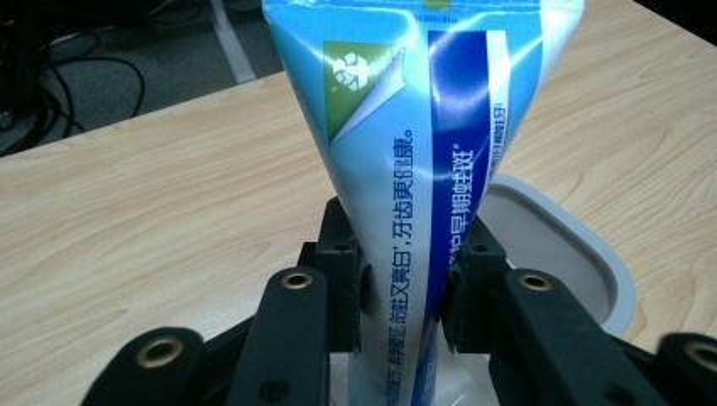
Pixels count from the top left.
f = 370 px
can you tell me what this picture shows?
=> a black gripper is holding a blue and white toothpaste tube with chinese writing over a light wood-grain table, with a grey tray or container behind it and some black cables on the floor.
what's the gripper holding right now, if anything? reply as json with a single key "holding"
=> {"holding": "toothpaste tube"}
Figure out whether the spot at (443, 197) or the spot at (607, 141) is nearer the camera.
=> spot at (443, 197)
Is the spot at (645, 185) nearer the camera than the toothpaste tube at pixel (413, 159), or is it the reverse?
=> toothpaste tube at pixel (413, 159)
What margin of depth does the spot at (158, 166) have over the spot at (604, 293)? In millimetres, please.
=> 165
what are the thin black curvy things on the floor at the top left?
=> they're black cables.
